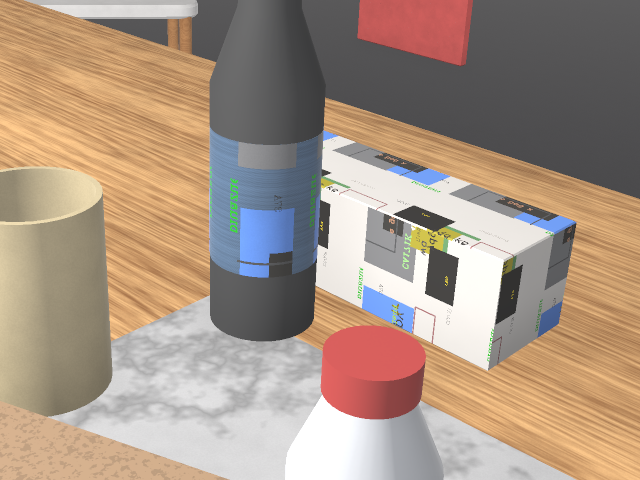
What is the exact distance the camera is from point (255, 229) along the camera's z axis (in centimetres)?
51.0

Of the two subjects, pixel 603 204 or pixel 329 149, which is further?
pixel 603 204

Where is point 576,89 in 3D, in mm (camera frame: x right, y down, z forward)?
(865, -507, 3304)

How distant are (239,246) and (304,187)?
4.7cm

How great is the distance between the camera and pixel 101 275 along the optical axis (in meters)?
0.466

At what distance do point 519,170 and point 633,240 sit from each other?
0.446 feet

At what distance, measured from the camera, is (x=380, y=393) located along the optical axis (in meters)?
0.273

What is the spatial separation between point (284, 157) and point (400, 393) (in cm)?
23.8

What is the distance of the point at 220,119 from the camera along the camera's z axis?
0.494 meters

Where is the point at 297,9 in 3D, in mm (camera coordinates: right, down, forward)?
(-11, -113, 482)

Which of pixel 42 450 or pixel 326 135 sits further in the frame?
pixel 326 135

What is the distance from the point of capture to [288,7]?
476 mm

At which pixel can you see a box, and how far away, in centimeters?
[439,253], 52.2 centimeters

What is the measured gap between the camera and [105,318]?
18.85 inches

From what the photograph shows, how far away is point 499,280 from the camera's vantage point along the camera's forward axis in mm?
499

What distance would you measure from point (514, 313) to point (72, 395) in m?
0.231

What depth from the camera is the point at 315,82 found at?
49.2cm

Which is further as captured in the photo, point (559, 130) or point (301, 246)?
point (559, 130)
